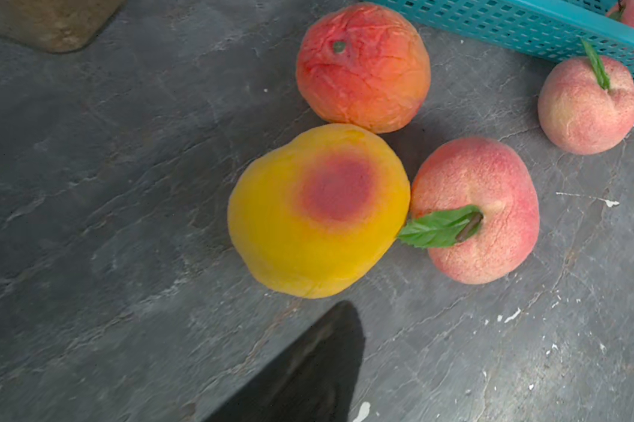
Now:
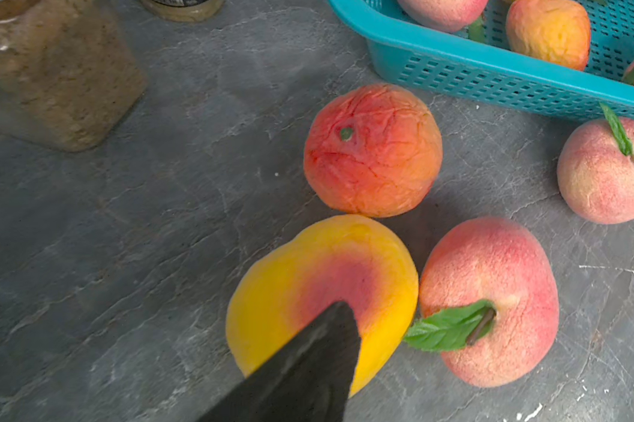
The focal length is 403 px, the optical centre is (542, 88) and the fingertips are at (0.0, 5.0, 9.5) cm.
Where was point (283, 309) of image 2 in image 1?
[285, 199]
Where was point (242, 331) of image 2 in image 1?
[247, 218]
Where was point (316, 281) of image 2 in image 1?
[316, 174]
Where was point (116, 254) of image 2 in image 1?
[109, 154]
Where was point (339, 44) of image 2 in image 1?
out of view
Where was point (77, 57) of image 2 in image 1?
out of view
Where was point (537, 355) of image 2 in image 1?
[520, 255]
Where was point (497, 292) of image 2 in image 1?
[484, 197]
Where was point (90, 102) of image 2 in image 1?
out of view
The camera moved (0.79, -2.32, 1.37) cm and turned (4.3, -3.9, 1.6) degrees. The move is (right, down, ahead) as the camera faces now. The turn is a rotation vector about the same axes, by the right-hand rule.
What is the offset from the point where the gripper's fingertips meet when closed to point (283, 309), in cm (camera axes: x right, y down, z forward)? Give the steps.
Match in image 1: (285, 199)
Lens distortion: small
Corrected for the turn = (285, 199) rotated by (-4.3, 3.9, -1.6) degrees = (320, 234)
Disparity in y = 234 - 309 = -75 px
Pixels from centre = 234 - 88 = 146 px
Depth = (focal length × move down - pixels from centre × move ahead) / disparity = (403 × (-2.32) - 146 × 1.37) / (-75) = (-934.96 - 200.02) / (-75) = -1134.98 / (-75) = 15.1 cm
Right of the camera ≈ -9.7 cm
Down from the camera ≈ 7.7 cm
From the fingertips = (right, down, depth) - fingertips = (-9.7, 7.7, 15.1) - (0.0, 5.0, 9.5) = (-9.7, 2.7, 5.6) cm
If I closed now, would that point be between the fingertips? no
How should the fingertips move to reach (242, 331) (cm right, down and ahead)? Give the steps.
Match in image 1: (247, 218)
Lens distortion: small, but non-square pixels can throw off triangulation
Depth ≈ 16.0 cm
Right of the camera ≈ -12.0 cm
Down from the camera ≈ 9.1 cm
From the fingertips = (right, down, depth) - fingertips = (-12.0, 9.1, 16.0) - (0.0, 5.0, 9.5) = (-12.0, 4.1, 6.5) cm
If I closed now, would that point be between the fingertips? no
